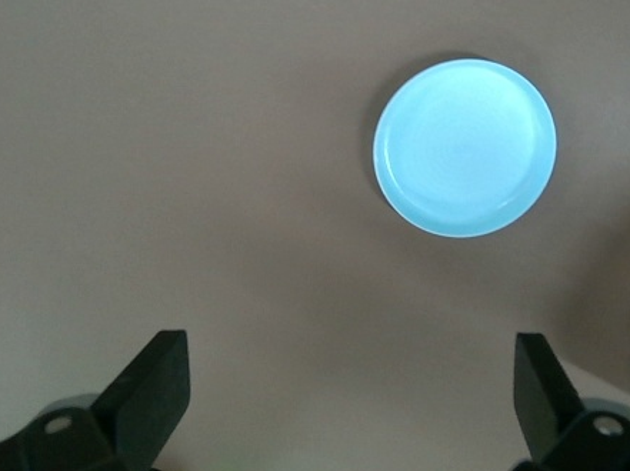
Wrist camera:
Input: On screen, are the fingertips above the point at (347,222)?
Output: No.
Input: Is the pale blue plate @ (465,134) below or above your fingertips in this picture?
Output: In the picture, the pale blue plate @ (465,134) is above the fingertips.
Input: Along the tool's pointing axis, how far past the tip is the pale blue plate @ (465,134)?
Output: Something like 41.0 centimeters.
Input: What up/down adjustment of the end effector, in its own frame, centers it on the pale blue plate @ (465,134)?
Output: Offset is 4.7 centimeters up.
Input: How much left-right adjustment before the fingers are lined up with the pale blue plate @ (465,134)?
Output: Roughly 9.0 centimeters to the right.
